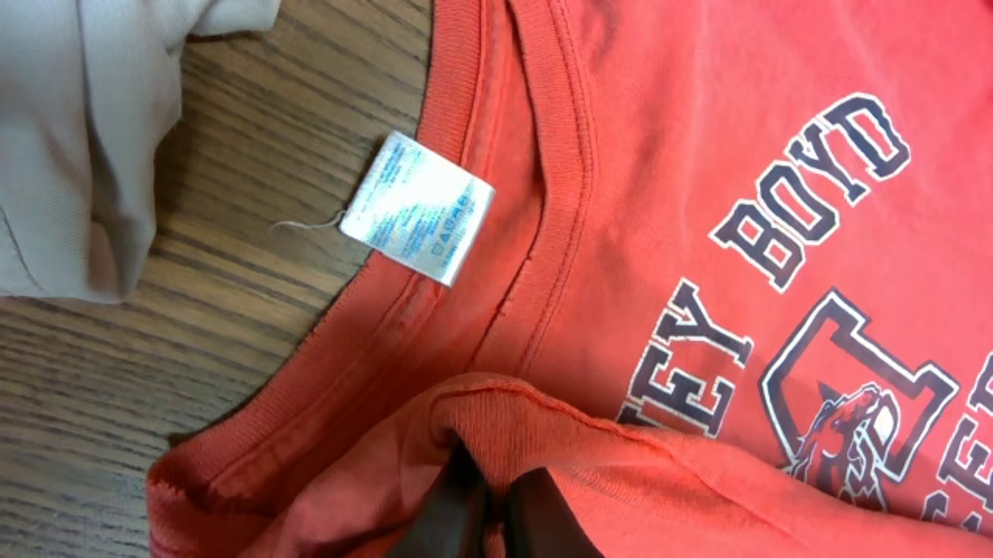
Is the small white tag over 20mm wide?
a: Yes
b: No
a
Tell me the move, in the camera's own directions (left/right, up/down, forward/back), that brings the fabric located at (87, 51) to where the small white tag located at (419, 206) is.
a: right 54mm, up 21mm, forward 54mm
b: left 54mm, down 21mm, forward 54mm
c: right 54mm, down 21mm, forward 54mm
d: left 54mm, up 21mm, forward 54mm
c
